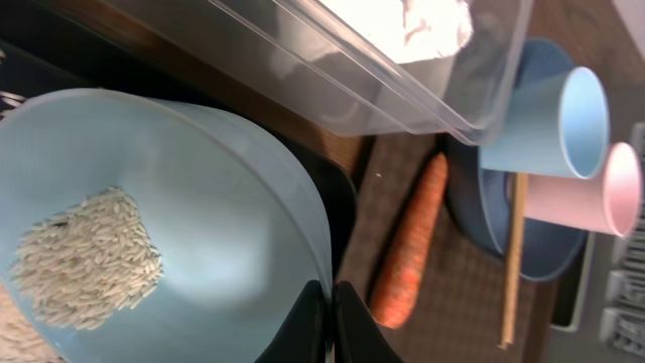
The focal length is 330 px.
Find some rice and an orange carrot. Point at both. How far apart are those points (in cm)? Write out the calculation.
Rice: at (88, 268), depth: about 13.1 cm
Orange carrot: at (393, 301), depth: about 21.3 cm
Gap in the image plane: about 14.7 cm
Depth gap = 21.3 - 13.1 = 8.2 cm
Total distance = sqrt(gap in the image plane^2 + depth gap^2) = sqrt(14.7^2 + 8.2^2) = 16.8 cm
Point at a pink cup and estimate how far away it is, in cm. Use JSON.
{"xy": [595, 205], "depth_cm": 24.8}
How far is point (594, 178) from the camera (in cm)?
24.6
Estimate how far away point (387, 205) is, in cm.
24.0
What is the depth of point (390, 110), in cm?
14.4
